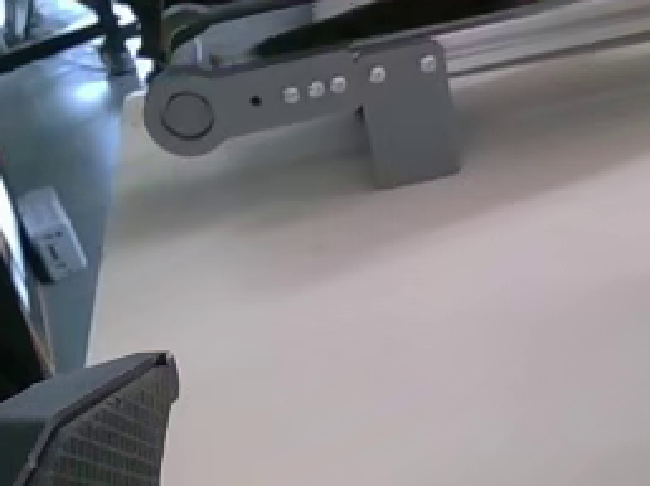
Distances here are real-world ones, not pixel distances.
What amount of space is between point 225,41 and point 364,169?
0.093m

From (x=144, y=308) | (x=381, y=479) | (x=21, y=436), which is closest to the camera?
(x=21, y=436)

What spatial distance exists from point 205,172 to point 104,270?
99mm

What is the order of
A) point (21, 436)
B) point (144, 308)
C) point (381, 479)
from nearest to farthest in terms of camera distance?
1. point (21, 436)
2. point (381, 479)
3. point (144, 308)

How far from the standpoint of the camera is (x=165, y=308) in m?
0.445

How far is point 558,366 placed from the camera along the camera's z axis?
0.350m

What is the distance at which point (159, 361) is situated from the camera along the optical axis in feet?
0.333

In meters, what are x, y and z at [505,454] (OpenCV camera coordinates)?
(0.059, 0.069, 0.317)

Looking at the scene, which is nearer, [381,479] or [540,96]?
[381,479]

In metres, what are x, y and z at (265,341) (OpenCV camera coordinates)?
(-0.023, 0.040, 0.405)

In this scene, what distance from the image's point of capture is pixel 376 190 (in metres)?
0.498

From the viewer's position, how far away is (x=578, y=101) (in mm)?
540

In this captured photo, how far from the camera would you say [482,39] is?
0.469m

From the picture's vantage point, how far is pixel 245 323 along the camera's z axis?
0.419 metres

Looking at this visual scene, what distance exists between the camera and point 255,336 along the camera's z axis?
410 millimetres

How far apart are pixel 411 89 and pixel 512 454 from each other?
0.688 feet

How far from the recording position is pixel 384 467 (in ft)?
1.065

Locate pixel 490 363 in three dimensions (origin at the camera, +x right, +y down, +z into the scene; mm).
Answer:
(61, 44, 358)

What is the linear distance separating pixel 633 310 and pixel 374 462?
0.118 m

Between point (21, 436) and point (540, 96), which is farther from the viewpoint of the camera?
point (540, 96)

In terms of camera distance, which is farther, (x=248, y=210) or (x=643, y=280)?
(x=248, y=210)

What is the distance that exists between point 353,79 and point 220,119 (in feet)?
0.210

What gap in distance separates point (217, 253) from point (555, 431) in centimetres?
20.9
